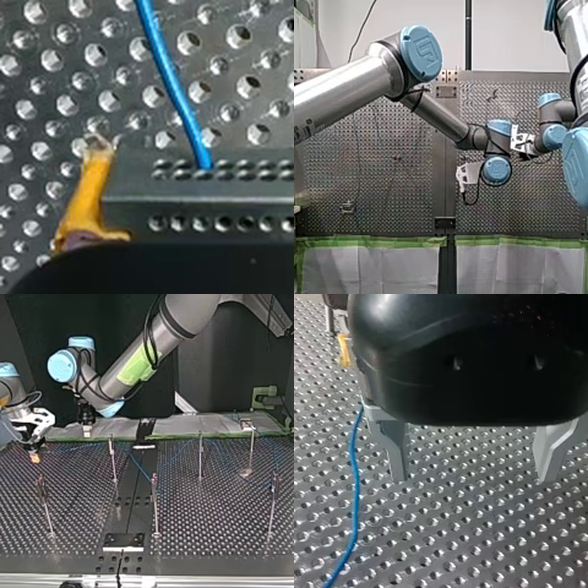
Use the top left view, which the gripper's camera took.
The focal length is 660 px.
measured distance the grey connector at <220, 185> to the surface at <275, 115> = 14 centimeters.
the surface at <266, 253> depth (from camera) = 8 centimeters.
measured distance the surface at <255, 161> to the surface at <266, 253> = 4 centimeters.
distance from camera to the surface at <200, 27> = 24 centimeters.
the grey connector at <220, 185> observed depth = 12 centimeters.
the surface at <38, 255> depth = 33 centimeters.
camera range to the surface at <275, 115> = 25 centimeters.
